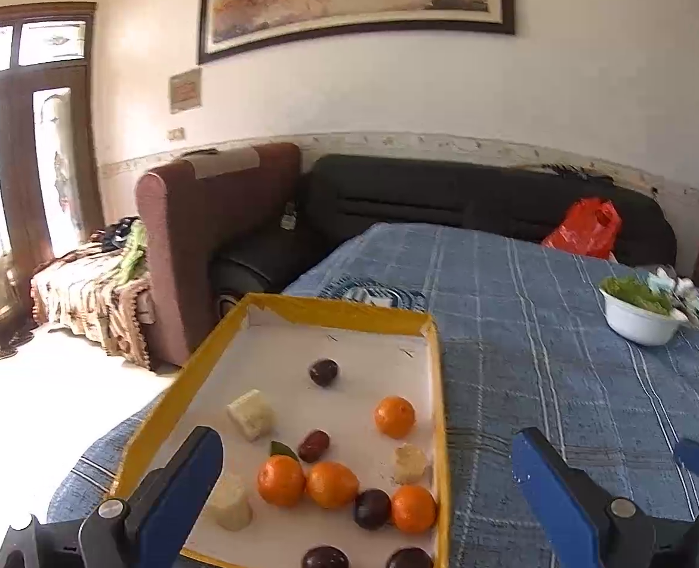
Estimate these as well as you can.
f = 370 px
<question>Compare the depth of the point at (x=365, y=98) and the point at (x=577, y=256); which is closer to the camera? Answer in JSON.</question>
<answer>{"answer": "point at (x=577, y=256)"}</answer>
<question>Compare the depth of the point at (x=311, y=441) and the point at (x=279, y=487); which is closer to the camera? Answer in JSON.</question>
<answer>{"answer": "point at (x=279, y=487)"}</answer>
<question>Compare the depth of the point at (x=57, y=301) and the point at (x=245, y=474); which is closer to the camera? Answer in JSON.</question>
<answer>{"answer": "point at (x=245, y=474)"}</answer>
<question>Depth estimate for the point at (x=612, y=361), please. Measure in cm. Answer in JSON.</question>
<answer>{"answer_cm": 39}</answer>
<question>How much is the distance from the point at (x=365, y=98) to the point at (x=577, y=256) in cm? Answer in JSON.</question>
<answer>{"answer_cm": 149}</answer>
